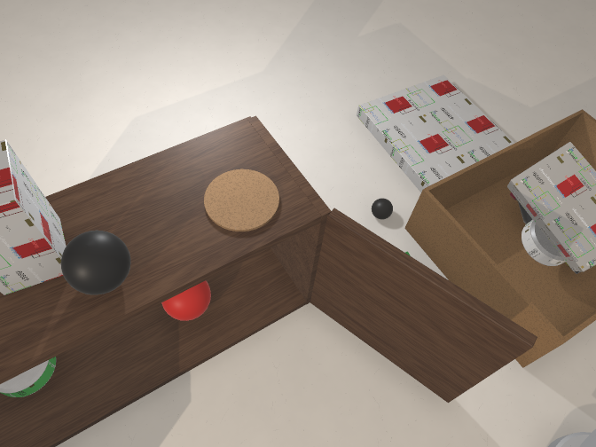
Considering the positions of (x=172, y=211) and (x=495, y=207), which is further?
(x=495, y=207)

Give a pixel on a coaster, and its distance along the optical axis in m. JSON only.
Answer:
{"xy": [241, 199], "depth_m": 0.548}

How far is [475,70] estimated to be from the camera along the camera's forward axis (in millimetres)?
1129

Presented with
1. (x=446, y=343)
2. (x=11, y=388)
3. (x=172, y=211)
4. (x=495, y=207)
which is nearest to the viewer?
(x=172, y=211)

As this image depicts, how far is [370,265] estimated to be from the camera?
56.6cm

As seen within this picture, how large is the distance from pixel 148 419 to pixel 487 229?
666 millimetres

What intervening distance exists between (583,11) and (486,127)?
638 mm

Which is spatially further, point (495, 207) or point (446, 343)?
point (495, 207)

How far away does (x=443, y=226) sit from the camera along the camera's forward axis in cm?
75.8

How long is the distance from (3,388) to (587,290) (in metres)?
0.933

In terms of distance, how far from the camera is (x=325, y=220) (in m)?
0.559

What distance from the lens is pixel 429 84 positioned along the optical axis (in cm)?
104.3

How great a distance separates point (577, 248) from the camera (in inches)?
27.14

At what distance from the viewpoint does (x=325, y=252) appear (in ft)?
2.015

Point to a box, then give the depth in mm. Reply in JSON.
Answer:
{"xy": [432, 130], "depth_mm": 964}

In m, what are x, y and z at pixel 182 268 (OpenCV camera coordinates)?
(-0.126, 0.049, 0.498)

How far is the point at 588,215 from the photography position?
2.260 ft

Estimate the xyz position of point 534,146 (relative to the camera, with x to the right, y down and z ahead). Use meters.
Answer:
(0.453, -0.147, 0.888)

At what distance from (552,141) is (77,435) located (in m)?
0.978
